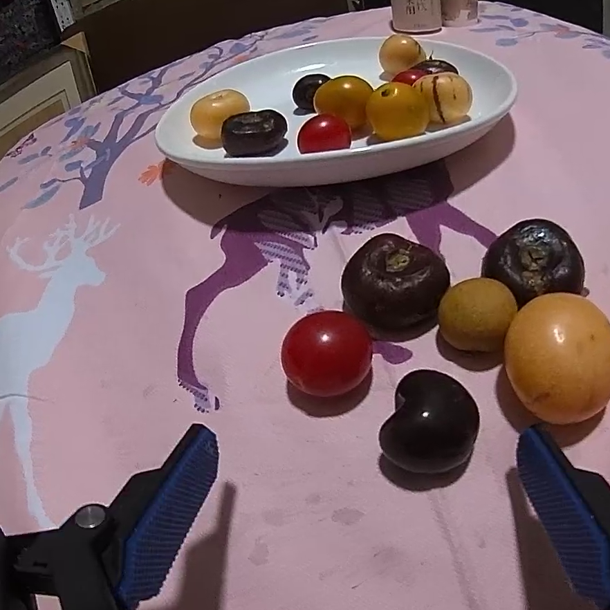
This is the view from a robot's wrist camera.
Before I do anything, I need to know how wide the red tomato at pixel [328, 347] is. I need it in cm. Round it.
3 cm.
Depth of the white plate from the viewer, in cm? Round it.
34 cm.
